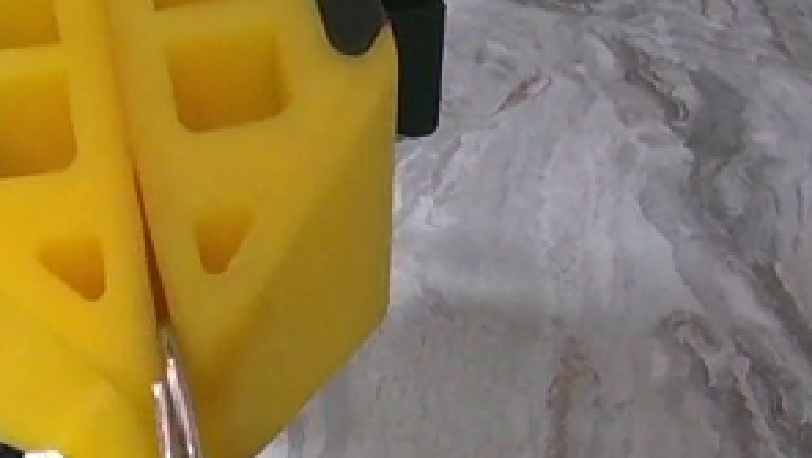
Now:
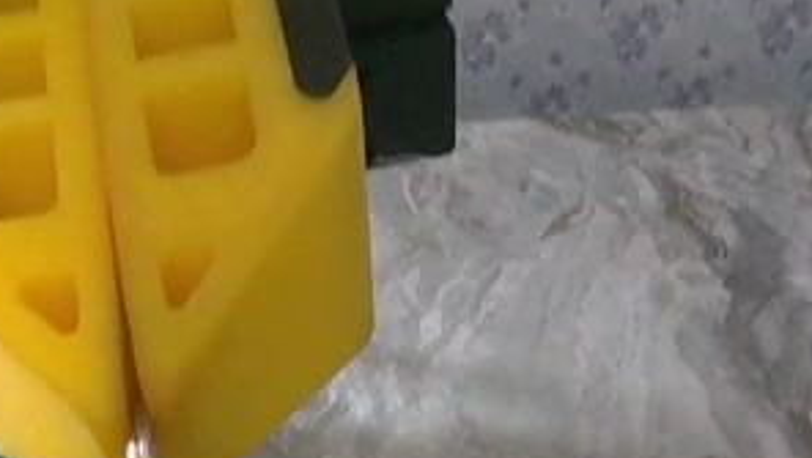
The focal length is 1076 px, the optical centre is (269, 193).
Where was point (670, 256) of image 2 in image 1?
[631, 120]
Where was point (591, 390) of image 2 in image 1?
[555, 253]
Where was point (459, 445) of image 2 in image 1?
[425, 314]
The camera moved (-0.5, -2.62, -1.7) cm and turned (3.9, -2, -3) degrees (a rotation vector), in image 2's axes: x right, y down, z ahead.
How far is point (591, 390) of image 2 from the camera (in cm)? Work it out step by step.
In image 1: (555, 253)
Lens distortion: small
With the camera's turn undone = (555, 253) rotated by (-3.9, 2, 3) degrees = (592, 344)
Shift in y = 344 - 390 = -46 px
Pixels from centre = 344 - 193 = 151 px
Depth = (focal length · move down - pixels from centre · move ahead) / shift = (1076 · (-2.62) - 151 · (-1.7)) / (-46) = (-2819.12 - (-256.7)) / (-46) = -2562.42 / (-46) = 55.7 cm
